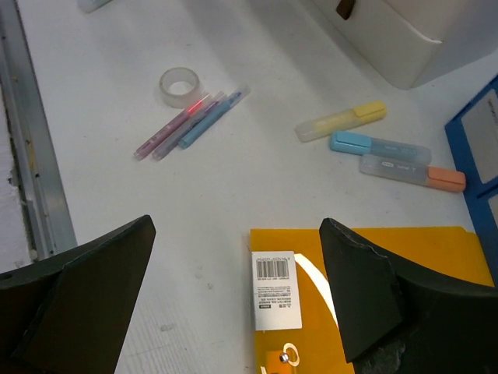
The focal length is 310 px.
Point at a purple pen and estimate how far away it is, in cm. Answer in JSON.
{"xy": [149, 146], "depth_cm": 34.6}
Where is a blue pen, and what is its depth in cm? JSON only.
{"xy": [243, 91], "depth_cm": 39.6}
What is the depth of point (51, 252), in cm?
30.4
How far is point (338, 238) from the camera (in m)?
0.125
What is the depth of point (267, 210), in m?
0.329
